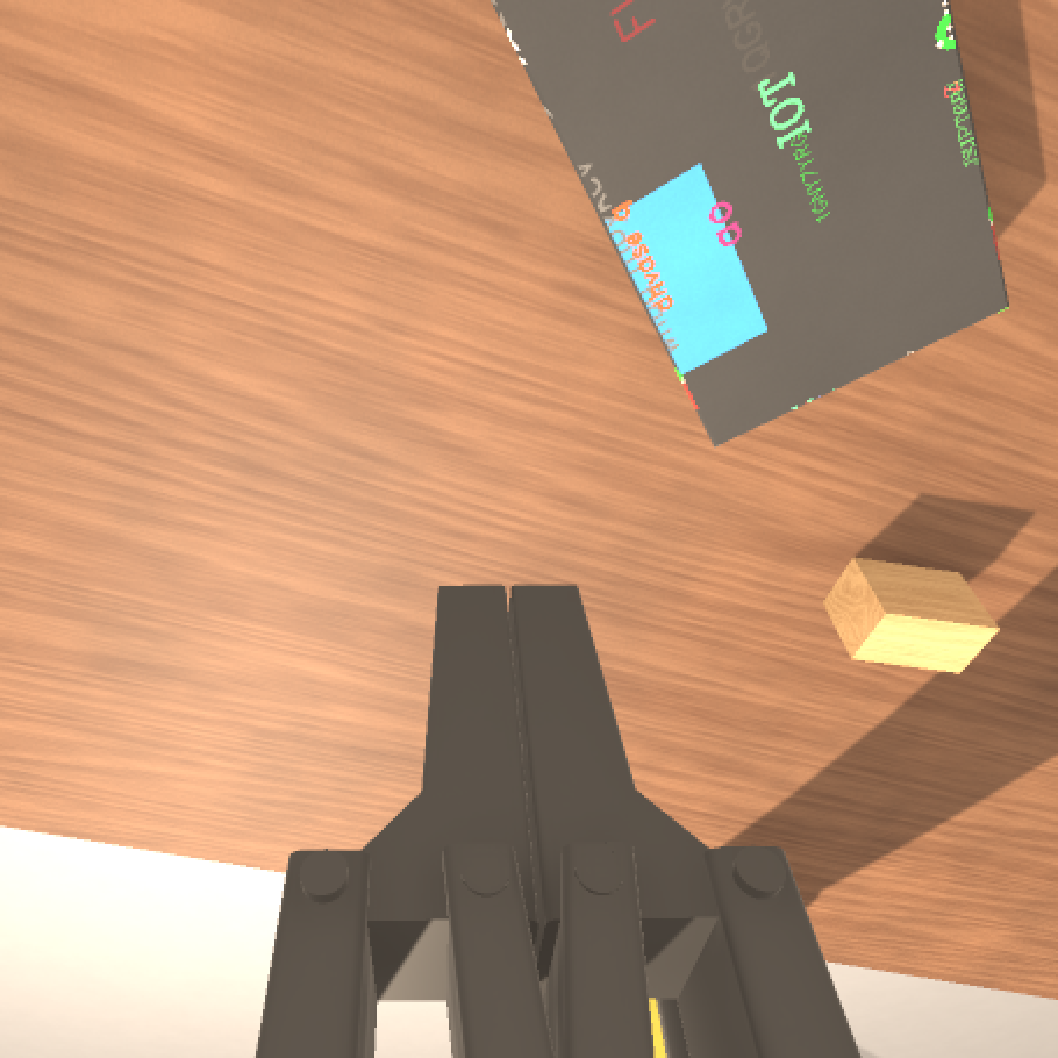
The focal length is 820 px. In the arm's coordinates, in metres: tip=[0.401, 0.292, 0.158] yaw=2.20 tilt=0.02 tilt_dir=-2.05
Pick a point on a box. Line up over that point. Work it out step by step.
Box: pixel (773, 182)
Where the gripper would land: (475, 283)
Error right in the picture ≈ 0.062 m
Error up in the picture ≈ 0.031 m
Picture right, in the arm's axes = (cos(yaw), sin(yaw)) = (cos(2.20), sin(2.20)) = (-0.589, 0.808)
Picture up, in the arm's axes = (-sin(yaw), cos(yaw)) = (-0.808, -0.589)
Move = error right * picture right + error up * picture up = 0.062 * (-0.589, 0.808) + 0.031 * (-0.808, -0.589) = (-0.062, 0.032) m
New position = tip + move = (0.401, 0.292) + (-0.062, 0.032) = (0.339, 0.324) m
Length of the move = sqrt((-0.062)^2 + 0.032^2) = 0.070 m
Lined up before the move (within 0.02 m)? 0.070 >= 0.02, so no
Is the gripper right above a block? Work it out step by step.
Block: pixel (908, 615)
Where the gripper would land: (475, 283)
Error right in the picture ≈ 0.136 m
Error up in the picture ≈ -0.093 m
Picture right, in the arm's axes = (cos(yaw), sin(yaw)) = (cos(2.20), sin(2.20)) = (-0.589, 0.808)
Picture up, in the arm's axes = (-sin(yaw), cos(yaw)) = (-0.808, -0.589)
Move = error right * picture right + error up * picture up = 0.136 * (-0.589, 0.808) + (-0.093) * (-0.808, -0.589) = (-0.005, 0.165) m
New position = tip + move = (0.401, 0.292) + (-0.005, 0.165) = (0.396, 0.457) m
Length of the move = sqrt((-0.005)^2 + 0.165^2) = 0.165 m
Lined up (within 0.02 m)? 0.165 >= 0.02, so no
